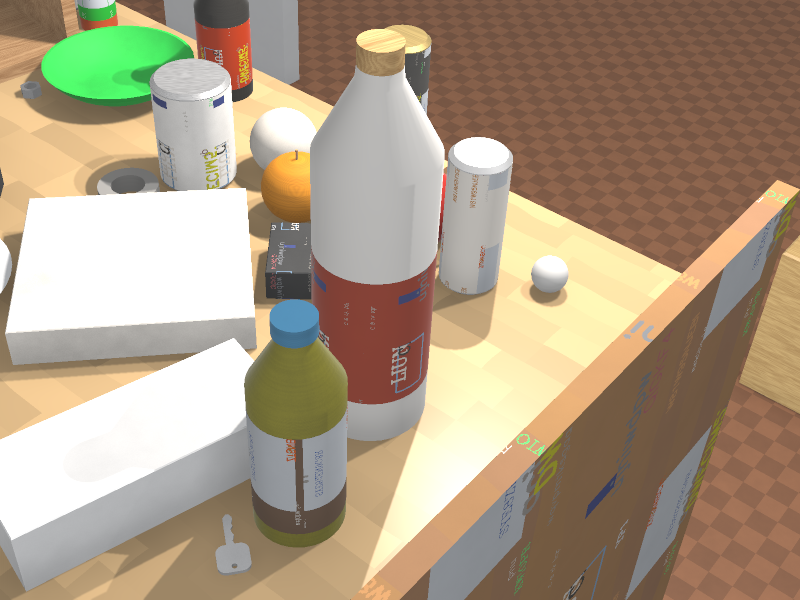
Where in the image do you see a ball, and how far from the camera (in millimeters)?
(549, 274), 963 millimeters

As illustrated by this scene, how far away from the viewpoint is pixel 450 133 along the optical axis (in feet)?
9.128

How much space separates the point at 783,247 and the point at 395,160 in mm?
1986

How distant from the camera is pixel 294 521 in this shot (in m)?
0.749

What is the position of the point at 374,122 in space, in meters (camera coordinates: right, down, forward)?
(-0.016, -0.109, 0.684)

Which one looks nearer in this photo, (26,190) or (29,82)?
(26,190)

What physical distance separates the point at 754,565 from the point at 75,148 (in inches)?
50.72

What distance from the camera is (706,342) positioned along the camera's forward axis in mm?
888

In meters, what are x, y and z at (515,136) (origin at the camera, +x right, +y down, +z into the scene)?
(0.288, -0.408, 2.784)

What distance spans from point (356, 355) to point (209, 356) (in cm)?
11.7

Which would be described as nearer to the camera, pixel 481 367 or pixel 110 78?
pixel 481 367

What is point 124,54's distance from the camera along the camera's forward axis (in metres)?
1.258

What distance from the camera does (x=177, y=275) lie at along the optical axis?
0.927 metres

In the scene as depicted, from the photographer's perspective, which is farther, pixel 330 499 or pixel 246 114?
pixel 246 114

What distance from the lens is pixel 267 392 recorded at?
2.247 ft

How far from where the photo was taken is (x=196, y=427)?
30.44 inches

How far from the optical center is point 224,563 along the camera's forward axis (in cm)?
75.2

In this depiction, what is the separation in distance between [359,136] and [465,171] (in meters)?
0.220
